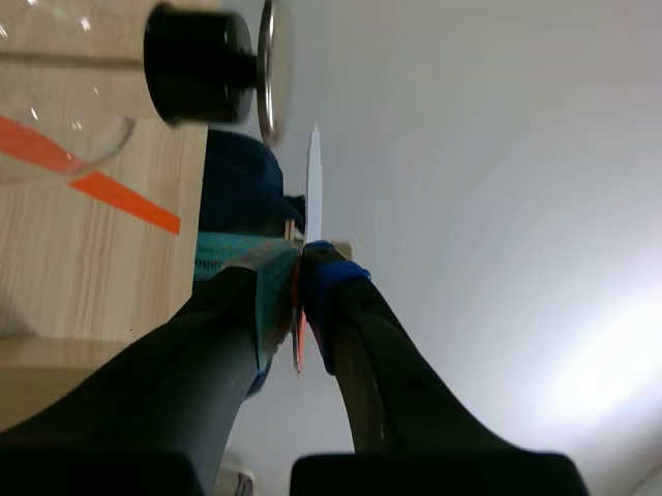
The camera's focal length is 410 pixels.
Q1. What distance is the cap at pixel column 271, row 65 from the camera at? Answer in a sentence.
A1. Measured from the camera, the cap at pixel column 271, row 65 is 4.5 inches away.

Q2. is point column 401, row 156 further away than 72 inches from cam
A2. Nope

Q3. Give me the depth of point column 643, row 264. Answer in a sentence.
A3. The camera sees point column 643, row 264 at a depth of 41.9 inches.

